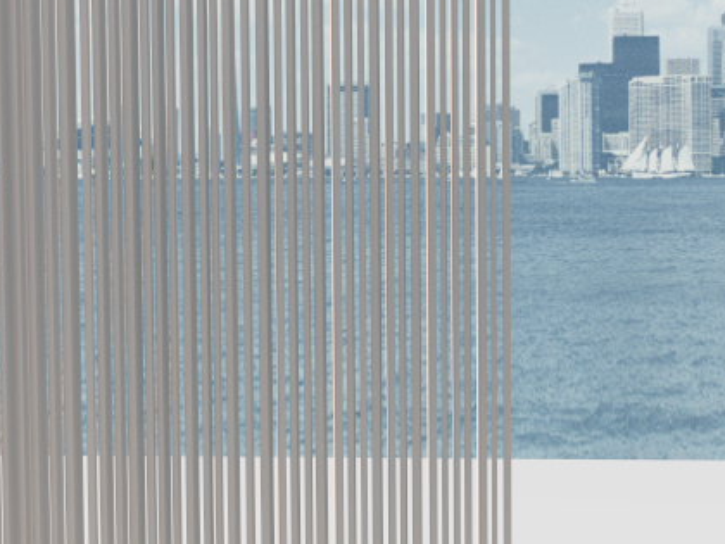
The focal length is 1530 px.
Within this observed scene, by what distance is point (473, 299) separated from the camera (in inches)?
1276

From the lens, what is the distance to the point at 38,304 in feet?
8.96

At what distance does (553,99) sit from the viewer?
32.0 m

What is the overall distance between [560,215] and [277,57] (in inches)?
1164

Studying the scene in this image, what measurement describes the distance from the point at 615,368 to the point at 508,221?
1166 inches

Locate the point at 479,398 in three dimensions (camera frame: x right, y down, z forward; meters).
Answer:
(0.24, 0.26, 3.13)

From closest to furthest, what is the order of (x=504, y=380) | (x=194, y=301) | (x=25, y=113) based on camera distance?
(x=25, y=113) < (x=194, y=301) < (x=504, y=380)

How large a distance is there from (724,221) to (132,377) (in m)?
30.1

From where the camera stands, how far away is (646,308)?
3210 cm

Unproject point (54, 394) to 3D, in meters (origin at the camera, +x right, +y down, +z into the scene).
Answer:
(-0.55, 0.22, 2.74)

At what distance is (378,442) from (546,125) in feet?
96.7

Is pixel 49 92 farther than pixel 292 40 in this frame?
No

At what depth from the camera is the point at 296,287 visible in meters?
2.94

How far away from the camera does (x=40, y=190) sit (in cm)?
274

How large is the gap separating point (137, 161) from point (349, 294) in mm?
487

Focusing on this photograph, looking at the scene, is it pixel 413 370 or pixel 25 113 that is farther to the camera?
pixel 413 370

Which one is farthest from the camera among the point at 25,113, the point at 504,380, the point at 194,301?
the point at 504,380

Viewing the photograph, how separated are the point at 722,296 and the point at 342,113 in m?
8.85

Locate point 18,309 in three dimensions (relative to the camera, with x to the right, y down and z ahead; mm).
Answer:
(-606, 67, 2703)

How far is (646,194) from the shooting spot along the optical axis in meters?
31.9

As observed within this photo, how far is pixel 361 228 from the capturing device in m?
2.98

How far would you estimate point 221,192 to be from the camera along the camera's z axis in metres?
32.8
